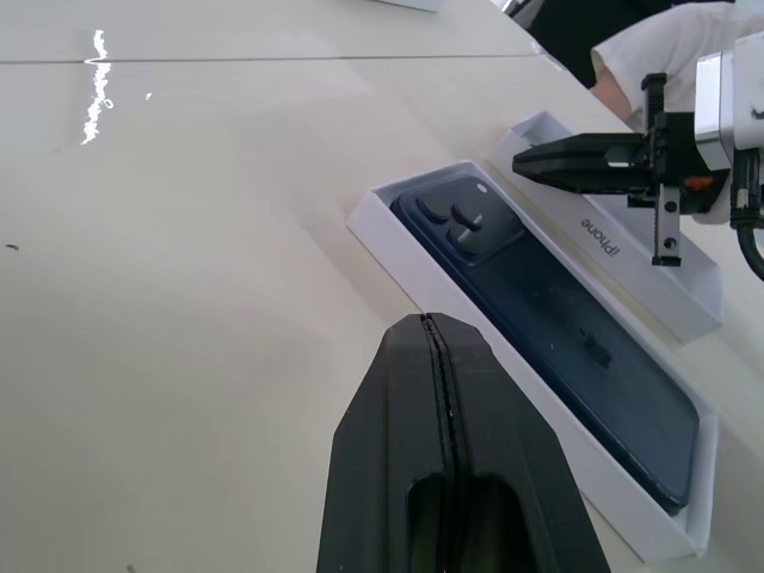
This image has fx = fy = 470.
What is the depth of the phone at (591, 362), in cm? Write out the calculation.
Physical size ≈ 15.4 cm
Edge pixels: (428, 186), (690, 469)
Size in pixels = √((690 - 428)² + (469 - 186)²) = 386 px
Depth = focal length · physical size / size in pixels = 470 · 15.4 / 386 = 18.8 cm
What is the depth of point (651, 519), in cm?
16.2
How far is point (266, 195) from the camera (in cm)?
19.6
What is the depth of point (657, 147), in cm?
24.0
